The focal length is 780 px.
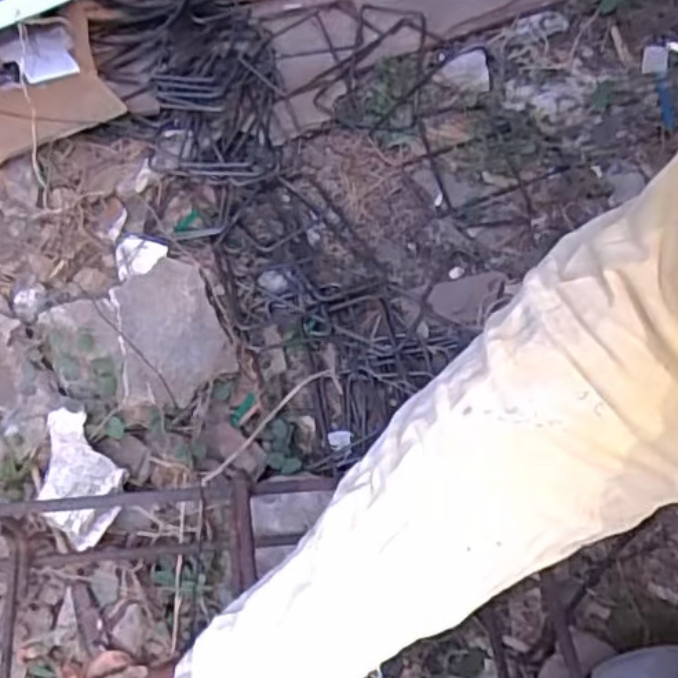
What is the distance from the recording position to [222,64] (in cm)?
97.2

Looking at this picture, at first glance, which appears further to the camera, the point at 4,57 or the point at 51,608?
the point at 4,57

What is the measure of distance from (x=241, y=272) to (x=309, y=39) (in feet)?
1.270

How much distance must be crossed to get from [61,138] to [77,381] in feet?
1.058

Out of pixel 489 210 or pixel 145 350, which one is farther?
pixel 489 210

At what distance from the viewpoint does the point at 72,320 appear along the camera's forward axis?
29.19 inches

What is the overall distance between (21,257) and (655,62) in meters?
0.845

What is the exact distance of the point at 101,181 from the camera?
2.874ft

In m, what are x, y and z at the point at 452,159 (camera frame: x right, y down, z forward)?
(0.137, -0.220, 0.958)

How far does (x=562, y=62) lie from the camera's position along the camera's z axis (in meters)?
1.056

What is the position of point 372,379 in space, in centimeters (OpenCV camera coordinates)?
(3.3, 4.0, 80.4)

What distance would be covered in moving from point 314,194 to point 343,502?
2.053 feet

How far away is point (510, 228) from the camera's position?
90.9 cm

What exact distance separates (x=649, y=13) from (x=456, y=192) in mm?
441

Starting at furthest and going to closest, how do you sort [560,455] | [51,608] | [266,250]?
[266,250] → [51,608] → [560,455]

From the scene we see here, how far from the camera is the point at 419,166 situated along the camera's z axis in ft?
3.131

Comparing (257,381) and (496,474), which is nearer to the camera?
(496,474)

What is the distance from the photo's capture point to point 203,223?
2.921 feet

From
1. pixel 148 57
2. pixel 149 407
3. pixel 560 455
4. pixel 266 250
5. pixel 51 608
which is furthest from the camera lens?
pixel 148 57

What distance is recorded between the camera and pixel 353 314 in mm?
835

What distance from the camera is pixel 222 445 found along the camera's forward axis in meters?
0.733

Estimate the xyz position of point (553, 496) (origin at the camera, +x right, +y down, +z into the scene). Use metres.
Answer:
(0.081, 0.060, 0.315)

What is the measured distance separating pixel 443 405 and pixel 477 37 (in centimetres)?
87.0
